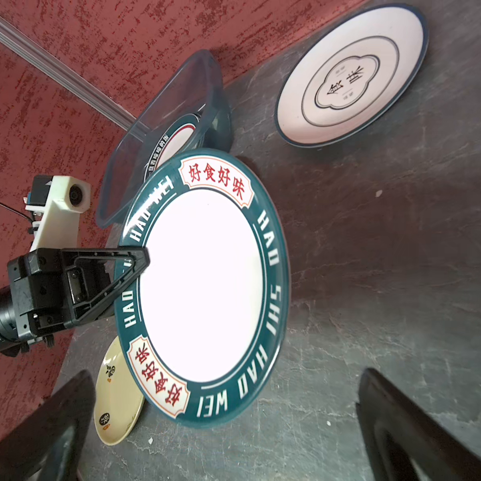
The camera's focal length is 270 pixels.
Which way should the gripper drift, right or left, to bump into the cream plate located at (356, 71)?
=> right
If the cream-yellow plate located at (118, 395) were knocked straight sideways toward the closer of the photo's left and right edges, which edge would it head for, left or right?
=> left
